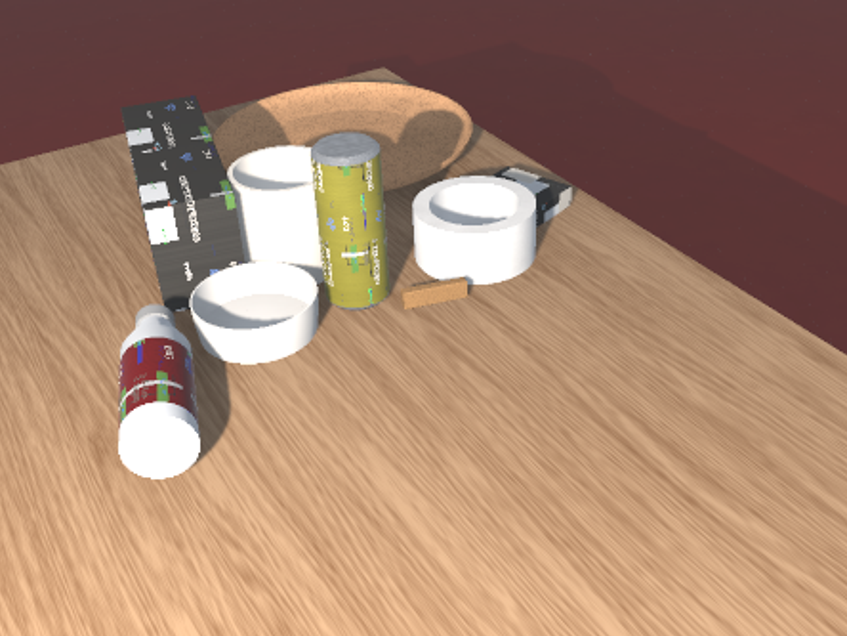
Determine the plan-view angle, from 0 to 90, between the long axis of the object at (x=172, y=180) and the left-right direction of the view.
Roughly 72 deg.
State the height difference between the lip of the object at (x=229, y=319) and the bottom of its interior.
Roughly 1 inch.
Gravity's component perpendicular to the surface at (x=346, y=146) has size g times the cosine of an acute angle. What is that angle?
Roughly 0 deg.
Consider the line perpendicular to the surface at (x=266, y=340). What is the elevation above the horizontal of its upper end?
Roughly 5 deg.
